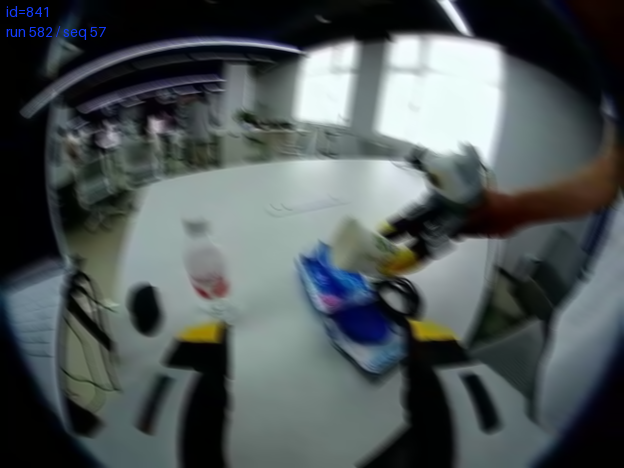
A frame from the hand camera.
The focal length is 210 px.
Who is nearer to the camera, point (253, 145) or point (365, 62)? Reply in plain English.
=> Point (365, 62) is closest.
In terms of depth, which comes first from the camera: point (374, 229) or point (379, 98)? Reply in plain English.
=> Point (374, 229) sits closer.
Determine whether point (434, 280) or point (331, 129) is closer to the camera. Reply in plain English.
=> The closer one is point (434, 280).
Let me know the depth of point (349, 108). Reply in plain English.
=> Maybe 3.04 m.
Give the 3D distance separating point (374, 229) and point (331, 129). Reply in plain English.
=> The distance is about 3.55 m.
